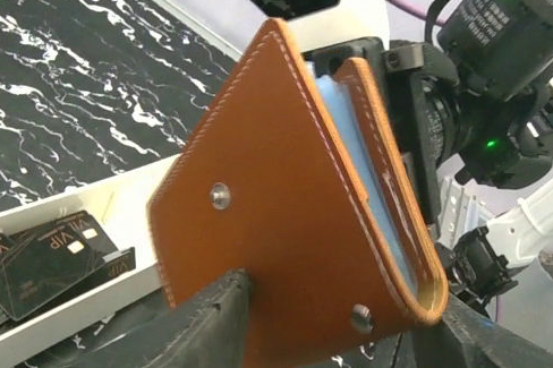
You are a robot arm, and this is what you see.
Operator: Swinging the camera right or left: which one points it more at the white tray located at (128, 187)?
Robot: left
Operator: Which side of the white tray located at (128, 187) would you tap to send it toward the middle of the picture, right or left?
Robot: left
